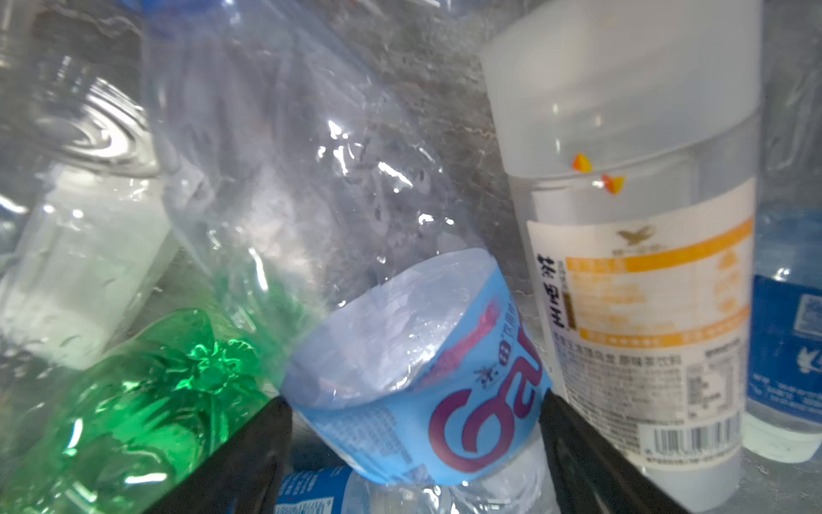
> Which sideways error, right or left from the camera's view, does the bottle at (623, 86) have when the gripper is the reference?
Right.
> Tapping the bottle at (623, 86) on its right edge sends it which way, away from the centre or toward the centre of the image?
Toward the centre.
